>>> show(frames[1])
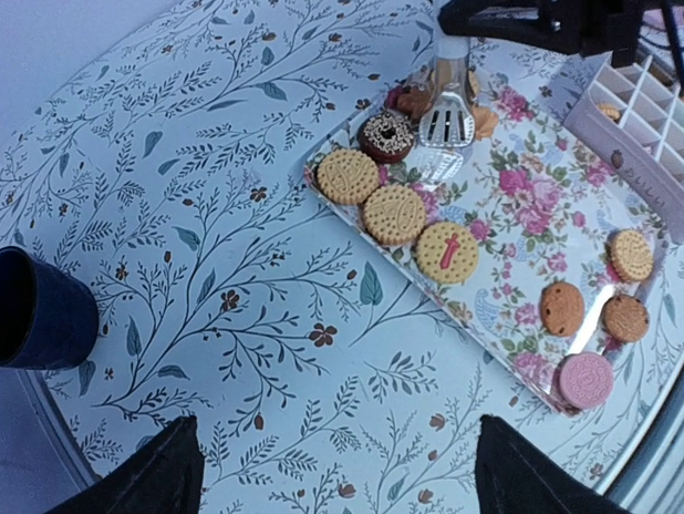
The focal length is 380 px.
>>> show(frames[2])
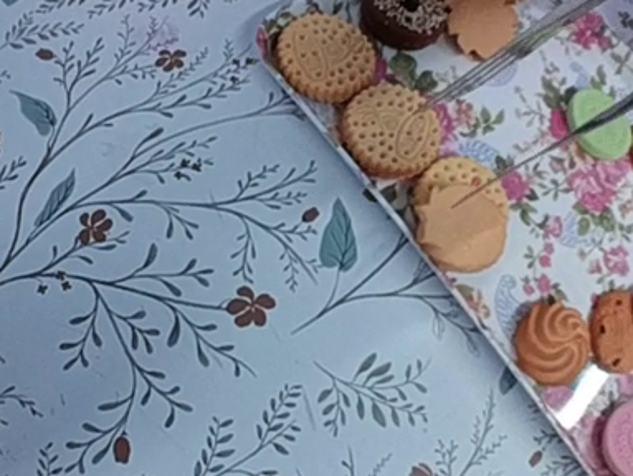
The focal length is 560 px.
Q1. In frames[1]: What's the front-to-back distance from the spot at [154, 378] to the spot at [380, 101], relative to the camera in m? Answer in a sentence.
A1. The range offset of the spot at [380, 101] beyond the spot at [154, 378] is 0.067 metres.

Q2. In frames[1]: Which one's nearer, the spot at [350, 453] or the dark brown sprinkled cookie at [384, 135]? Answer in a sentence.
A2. Between the dark brown sprinkled cookie at [384, 135] and the spot at [350, 453], the nearer to the camera turns out to be the spot at [350, 453].

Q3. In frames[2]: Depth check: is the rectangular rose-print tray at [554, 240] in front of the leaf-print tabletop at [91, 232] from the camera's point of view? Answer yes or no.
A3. no

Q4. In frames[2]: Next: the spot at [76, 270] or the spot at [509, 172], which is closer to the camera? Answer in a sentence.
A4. Of the two, the spot at [76, 270] and the spot at [509, 172], the one nearest the camera is the spot at [76, 270].

